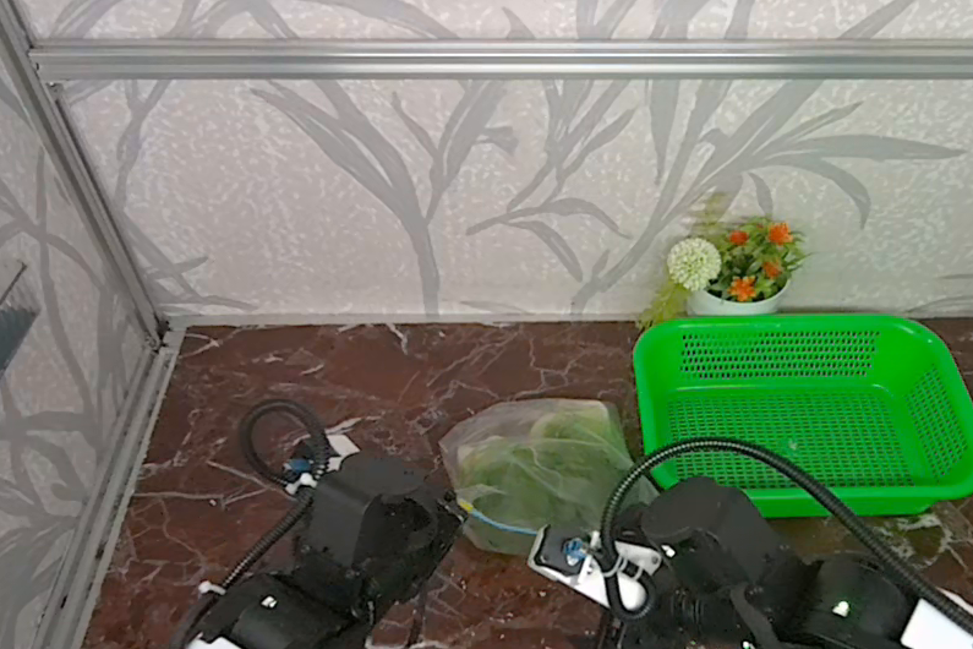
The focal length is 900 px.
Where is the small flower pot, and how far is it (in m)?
(701, 301), 1.105 m
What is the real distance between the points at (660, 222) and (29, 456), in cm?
79.3
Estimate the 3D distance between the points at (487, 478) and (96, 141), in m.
0.62
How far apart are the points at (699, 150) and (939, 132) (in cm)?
28.0
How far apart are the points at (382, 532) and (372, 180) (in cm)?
63.4
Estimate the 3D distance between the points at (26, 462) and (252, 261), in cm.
37.0
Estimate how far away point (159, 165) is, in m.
1.08
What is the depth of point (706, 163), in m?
1.10
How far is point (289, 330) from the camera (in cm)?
123.8
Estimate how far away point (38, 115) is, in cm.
98.5
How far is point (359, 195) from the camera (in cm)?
111.7
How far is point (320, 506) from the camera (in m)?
0.58
